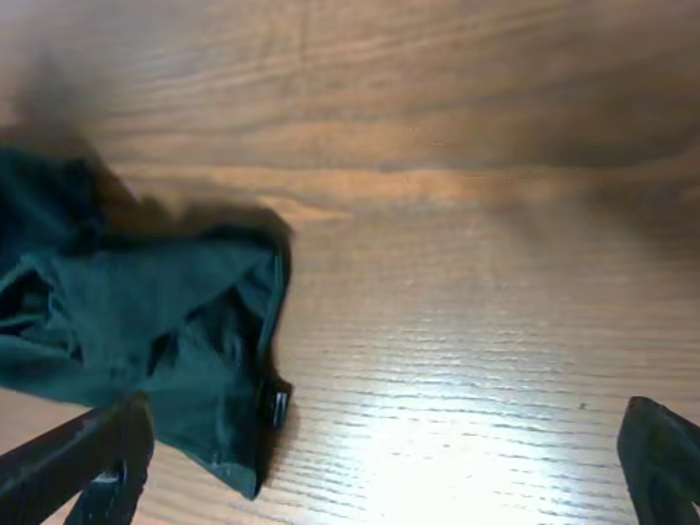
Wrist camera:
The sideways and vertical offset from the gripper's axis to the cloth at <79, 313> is 170 mm to the left and 64 mm down.
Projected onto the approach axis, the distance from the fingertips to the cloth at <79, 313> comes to 151 mm.
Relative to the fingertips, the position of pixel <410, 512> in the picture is lower.
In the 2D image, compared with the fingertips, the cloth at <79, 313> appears higher.
